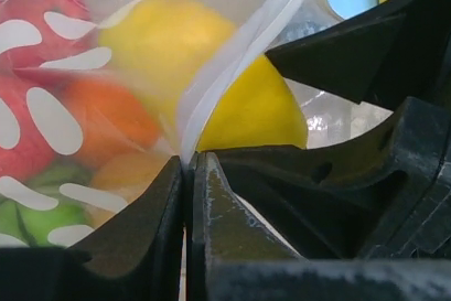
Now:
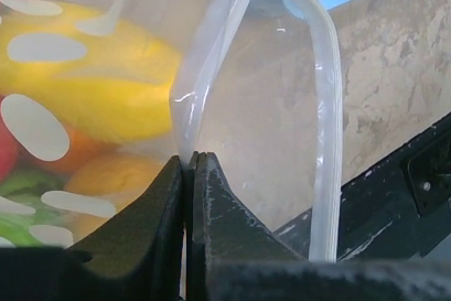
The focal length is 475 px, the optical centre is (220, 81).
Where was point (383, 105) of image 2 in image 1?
hidden
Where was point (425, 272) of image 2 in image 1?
on the gripper
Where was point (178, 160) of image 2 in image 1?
on the gripper
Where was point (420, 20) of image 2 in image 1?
out of view
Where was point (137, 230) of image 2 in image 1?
on the gripper
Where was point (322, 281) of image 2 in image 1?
on the gripper
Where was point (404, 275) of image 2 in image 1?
on the gripper
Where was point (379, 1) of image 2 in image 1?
hidden
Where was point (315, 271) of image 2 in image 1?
on the gripper
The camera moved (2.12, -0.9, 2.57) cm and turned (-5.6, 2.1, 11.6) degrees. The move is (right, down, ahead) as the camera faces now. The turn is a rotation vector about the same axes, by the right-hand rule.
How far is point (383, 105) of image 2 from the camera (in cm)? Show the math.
Same point in image 1: hidden, so can't triangulate
Estimated depth: about 50.9 cm
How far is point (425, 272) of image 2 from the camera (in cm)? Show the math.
Same point in image 1: it moves with the camera, so can't triangulate
Estimated depth: about 3.3 cm
